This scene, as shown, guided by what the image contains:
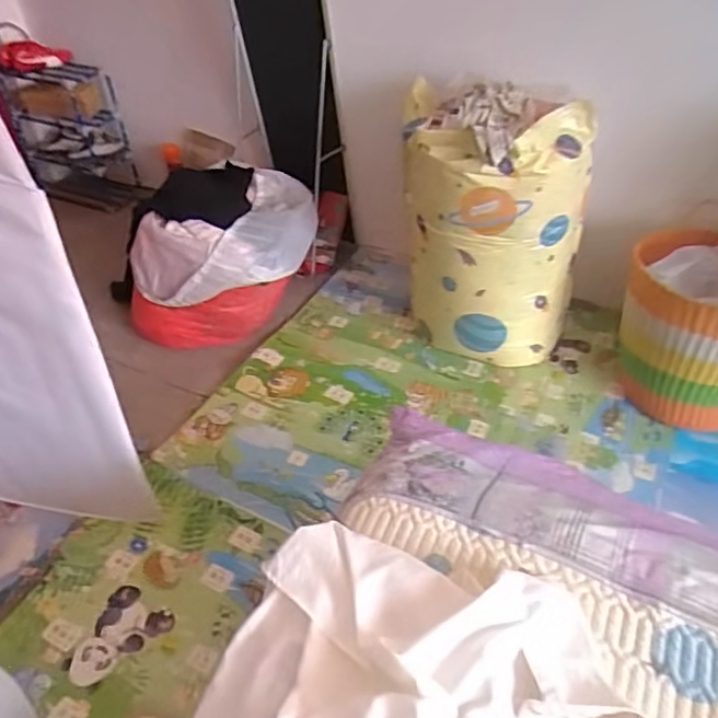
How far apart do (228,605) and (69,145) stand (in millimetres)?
1994

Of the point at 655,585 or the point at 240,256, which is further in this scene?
the point at 240,256

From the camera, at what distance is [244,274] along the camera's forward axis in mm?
1625

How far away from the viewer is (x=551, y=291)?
1.575m

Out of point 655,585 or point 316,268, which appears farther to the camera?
point 316,268

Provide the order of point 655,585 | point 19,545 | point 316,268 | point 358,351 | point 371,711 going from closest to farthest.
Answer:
point 371,711 → point 655,585 → point 19,545 → point 358,351 → point 316,268

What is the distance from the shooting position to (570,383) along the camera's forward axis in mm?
1703

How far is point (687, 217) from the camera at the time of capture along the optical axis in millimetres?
1593

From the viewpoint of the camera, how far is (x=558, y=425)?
5.183 feet

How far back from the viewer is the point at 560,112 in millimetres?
1325

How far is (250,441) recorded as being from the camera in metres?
1.576

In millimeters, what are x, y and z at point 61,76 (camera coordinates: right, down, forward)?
(-1105, -1052, 2265)

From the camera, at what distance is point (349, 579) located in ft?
2.616

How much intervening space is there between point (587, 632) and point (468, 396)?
946 mm

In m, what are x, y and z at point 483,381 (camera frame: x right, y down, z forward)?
(0.348, 0.063, 1.705)

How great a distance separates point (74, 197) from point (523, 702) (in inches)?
98.11

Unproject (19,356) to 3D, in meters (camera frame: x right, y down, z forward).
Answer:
(-0.585, -0.005, 1.049)

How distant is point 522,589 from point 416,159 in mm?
1004

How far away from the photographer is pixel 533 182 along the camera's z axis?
1337 mm

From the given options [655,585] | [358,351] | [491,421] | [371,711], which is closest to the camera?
[371,711]

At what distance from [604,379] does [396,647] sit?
1.238 meters

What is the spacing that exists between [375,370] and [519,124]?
2.431 feet

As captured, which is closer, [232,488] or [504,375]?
[232,488]
